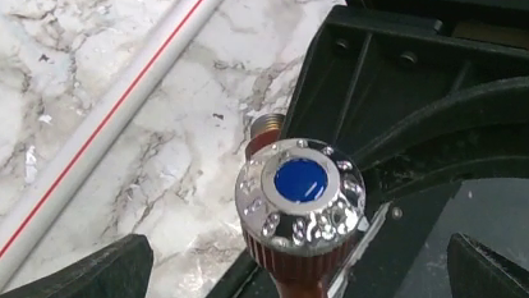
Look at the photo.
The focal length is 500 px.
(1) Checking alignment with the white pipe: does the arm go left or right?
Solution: left
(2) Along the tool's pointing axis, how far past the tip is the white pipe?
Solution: 10.6 centimeters
